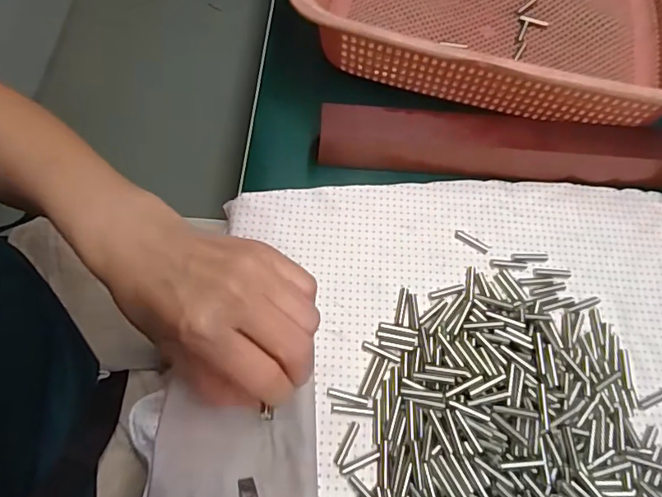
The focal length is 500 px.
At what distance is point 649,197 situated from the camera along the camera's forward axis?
0.348 metres

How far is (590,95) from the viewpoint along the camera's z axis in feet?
1.003

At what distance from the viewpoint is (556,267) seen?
32.5 centimetres

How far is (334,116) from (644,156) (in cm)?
20.5

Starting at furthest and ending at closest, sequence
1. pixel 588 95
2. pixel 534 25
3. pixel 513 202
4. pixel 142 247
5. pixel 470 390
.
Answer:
pixel 534 25, pixel 513 202, pixel 588 95, pixel 470 390, pixel 142 247

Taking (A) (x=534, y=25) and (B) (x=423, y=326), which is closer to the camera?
(B) (x=423, y=326)

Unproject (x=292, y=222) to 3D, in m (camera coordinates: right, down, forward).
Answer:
(-0.025, -0.018, 0.324)

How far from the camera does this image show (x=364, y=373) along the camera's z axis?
0.293 m

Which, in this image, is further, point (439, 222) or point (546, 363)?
point (439, 222)

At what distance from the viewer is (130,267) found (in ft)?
0.769

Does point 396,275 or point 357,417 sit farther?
point 396,275

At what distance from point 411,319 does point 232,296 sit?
12.8cm

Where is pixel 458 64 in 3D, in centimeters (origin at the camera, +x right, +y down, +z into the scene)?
(8.2, -11.9, 31.0)

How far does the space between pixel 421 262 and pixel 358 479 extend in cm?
13.0

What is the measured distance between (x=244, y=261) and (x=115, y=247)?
6.7 cm

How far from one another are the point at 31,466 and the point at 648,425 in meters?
0.371

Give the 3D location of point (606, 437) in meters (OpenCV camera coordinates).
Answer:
(0.150, 0.102, 0.280)

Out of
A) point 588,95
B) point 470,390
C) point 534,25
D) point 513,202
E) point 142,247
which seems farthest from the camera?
point 534,25

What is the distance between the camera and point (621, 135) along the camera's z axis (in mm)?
323

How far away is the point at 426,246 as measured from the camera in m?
0.324

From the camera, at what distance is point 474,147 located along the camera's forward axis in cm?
31.9

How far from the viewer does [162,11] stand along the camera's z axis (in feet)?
4.715

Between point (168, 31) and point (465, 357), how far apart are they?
1.499m
